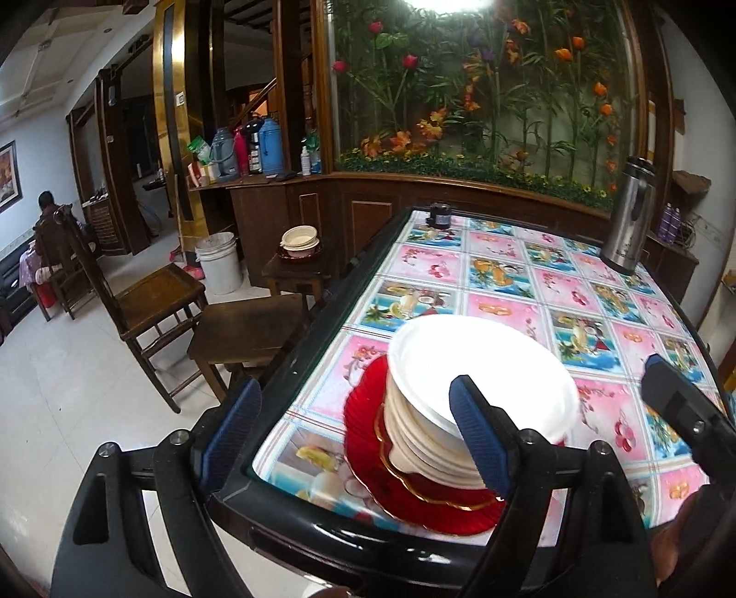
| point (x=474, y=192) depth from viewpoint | 124.3 cm |
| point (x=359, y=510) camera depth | 18.5 cm |
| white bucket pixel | (x=219, y=262) |
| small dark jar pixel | (x=439, y=215) |
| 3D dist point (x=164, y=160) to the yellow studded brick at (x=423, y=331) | Not in frame |
